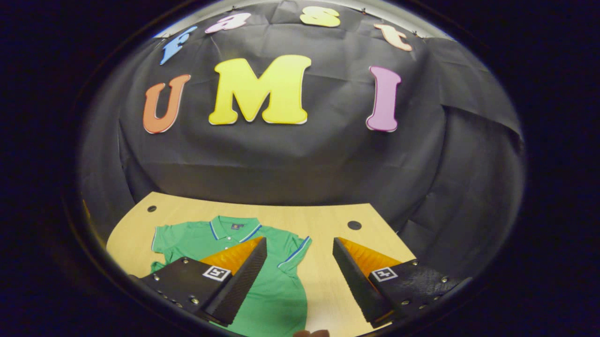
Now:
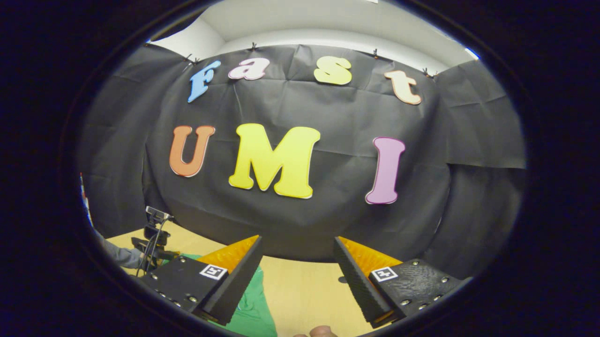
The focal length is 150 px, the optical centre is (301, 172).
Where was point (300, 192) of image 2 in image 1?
[293, 117]
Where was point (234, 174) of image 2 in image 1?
[214, 111]
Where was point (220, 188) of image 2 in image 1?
[199, 131]
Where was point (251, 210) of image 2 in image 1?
[238, 149]
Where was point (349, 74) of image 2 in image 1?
[337, 20]
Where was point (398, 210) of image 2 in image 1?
[398, 143]
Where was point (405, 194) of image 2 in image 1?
[403, 126]
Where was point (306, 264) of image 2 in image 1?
[309, 207]
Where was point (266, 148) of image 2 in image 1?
[250, 77]
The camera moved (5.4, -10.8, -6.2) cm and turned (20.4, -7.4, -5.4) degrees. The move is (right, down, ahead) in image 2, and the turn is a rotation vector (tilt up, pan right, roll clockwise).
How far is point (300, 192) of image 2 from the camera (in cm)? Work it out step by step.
In image 1: (293, 117)
Lens distortion: too large to triangulate
Estimated depth ≈ 57.2 cm
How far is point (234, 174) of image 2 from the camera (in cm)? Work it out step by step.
In image 1: (214, 111)
Lens distortion: too large to triangulate
Estimated depth ≈ 59.9 cm
